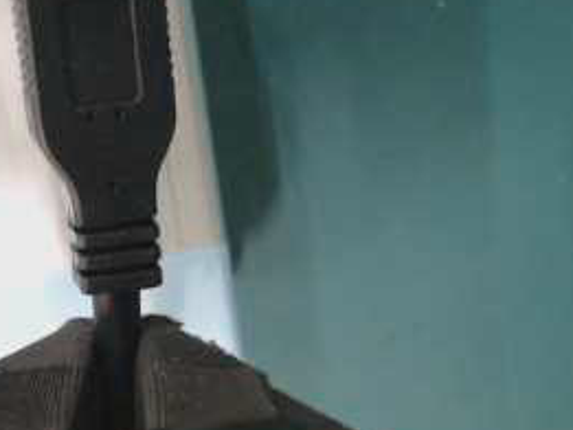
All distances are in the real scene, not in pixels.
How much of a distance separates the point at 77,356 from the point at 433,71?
0.310 ft

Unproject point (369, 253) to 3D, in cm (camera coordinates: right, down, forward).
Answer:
(1.3, 0.6, 22.0)

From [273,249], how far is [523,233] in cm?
3.8

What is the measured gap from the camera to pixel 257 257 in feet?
0.712

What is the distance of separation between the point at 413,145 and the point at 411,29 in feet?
0.057

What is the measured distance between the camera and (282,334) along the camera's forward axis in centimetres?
22.1

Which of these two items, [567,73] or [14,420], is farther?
[567,73]

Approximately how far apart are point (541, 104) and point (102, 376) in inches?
4.04

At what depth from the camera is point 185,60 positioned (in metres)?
0.186

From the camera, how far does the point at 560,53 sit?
8.45 inches

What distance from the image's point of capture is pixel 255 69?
208mm

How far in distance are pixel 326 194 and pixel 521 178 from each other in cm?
3.0

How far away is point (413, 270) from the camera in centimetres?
22.2

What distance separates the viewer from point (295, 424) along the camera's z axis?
11.3 cm

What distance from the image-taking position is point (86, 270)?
0.454 feet

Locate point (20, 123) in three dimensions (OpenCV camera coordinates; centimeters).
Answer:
(-3.4, -1.2, 18.5)

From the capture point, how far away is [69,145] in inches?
5.31

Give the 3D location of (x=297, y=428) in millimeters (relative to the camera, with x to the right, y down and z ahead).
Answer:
(1, 17, 112)

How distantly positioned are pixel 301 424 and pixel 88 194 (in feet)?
0.118

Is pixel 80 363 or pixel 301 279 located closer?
pixel 80 363

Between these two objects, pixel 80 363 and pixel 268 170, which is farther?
pixel 268 170
